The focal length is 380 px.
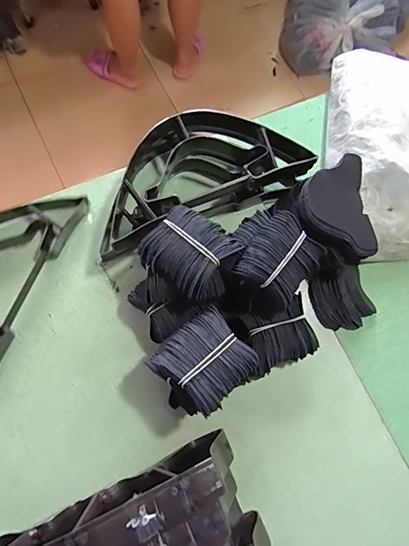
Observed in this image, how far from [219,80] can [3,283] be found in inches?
50.57

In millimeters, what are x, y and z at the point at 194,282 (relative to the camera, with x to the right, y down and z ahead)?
(-10, 9, 395)

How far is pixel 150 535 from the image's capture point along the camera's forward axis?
0.319 meters

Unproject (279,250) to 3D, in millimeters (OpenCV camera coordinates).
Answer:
(80, -24, 408)

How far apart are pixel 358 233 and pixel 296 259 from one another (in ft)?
0.348

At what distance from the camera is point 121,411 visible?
18.56 inches

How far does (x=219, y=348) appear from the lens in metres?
0.378

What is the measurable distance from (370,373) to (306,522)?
201mm

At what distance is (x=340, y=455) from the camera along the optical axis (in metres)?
0.477

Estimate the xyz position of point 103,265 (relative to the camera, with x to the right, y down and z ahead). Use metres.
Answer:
(-0.136, -0.010, 0.514)

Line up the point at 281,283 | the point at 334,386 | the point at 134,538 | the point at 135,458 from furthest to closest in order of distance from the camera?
the point at 334,386 > the point at 135,458 > the point at 281,283 > the point at 134,538

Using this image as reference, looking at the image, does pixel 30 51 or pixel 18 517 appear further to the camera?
pixel 30 51

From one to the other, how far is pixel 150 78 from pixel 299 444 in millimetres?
1347

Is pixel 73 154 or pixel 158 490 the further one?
pixel 73 154

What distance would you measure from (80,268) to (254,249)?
0.241 m

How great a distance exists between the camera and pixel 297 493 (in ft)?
1.526

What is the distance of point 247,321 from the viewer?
448 mm

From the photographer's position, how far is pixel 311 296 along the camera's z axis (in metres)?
0.521

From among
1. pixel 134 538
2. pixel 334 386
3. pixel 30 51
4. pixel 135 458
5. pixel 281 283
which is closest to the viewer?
pixel 134 538

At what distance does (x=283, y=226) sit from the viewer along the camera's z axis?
0.415 m

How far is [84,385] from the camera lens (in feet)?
1.553

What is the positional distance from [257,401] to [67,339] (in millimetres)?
254
